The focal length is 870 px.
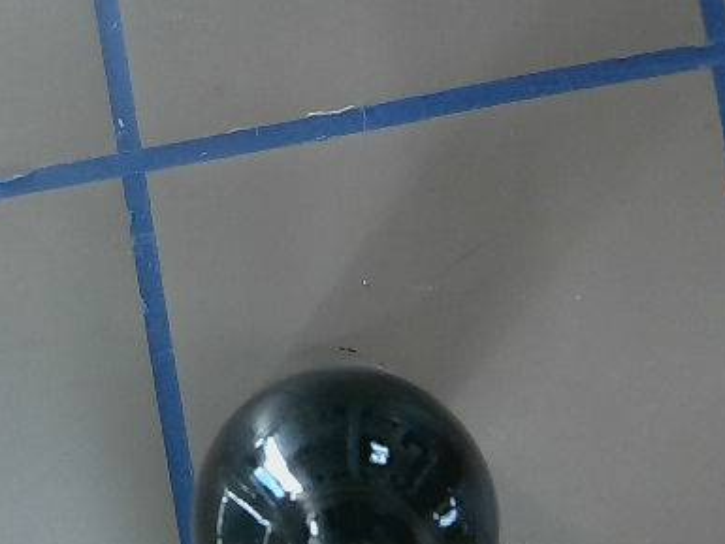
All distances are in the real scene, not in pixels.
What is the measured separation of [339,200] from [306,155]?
0.023 metres

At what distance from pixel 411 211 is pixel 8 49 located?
183 mm

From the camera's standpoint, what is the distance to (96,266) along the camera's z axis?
35.6 centimetres

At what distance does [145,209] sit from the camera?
356mm

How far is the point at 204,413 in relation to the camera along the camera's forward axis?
355 millimetres

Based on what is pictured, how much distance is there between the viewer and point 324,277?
0.355 metres

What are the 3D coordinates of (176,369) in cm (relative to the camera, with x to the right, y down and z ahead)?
(-7.7, 4.1, 35.5)

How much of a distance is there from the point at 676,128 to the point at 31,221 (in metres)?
0.265

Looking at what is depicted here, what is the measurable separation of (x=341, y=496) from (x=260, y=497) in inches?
0.92

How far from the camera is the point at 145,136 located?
1.170 feet

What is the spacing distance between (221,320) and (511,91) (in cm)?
15.0

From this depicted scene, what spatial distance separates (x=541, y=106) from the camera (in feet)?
1.165

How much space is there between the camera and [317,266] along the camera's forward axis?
0.355 meters

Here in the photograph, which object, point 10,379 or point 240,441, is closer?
point 240,441

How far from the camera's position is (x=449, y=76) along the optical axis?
1.167 ft

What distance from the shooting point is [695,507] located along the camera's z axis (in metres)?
0.352

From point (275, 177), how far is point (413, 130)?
0.059 meters

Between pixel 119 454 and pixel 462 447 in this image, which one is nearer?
pixel 462 447

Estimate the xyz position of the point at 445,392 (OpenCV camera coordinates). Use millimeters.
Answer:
(33, 49, 354)

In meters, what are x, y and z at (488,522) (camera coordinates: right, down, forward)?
(0.029, 0.057, 0.200)
